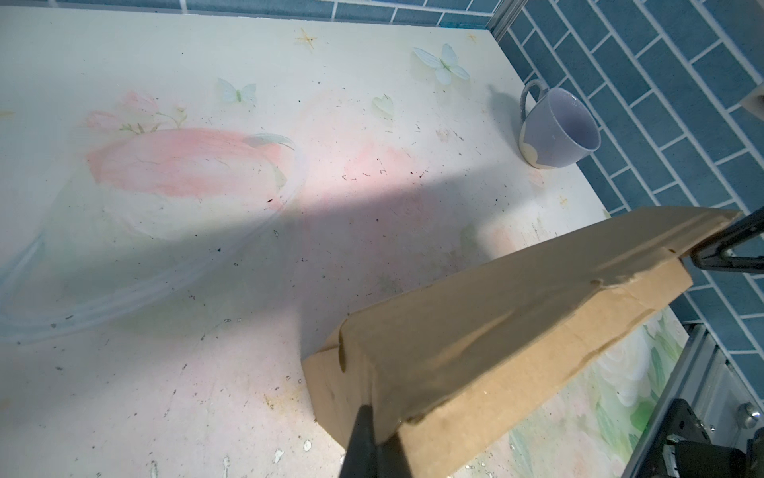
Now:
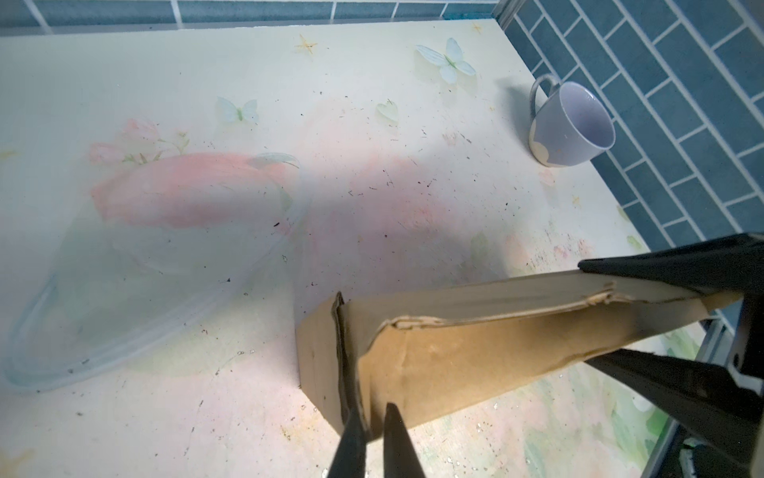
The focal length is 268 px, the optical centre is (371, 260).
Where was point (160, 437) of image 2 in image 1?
[140, 397]
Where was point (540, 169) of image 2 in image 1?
[529, 169]
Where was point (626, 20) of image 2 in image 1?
[611, 35]
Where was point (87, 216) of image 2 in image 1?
[81, 178]
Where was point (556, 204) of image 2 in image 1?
[544, 204]
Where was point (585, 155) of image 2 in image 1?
[572, 157]
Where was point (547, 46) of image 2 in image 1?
[538, 58]
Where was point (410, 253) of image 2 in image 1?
[400, 237]
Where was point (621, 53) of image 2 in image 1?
[607, 66]
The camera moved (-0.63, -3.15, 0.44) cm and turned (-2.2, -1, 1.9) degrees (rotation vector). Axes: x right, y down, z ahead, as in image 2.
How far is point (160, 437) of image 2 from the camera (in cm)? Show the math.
In image 1: (140, 397)
Lens distortion: small, but non-square pixels can throw off triangulation
Estimated depth ≈ 20.1 cm
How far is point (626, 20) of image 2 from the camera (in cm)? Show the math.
In image 1: (611, 35)
Lens distortion: small, but non-square pixels can throw off triangulation
Estimated depth ≈ 47.5 cm
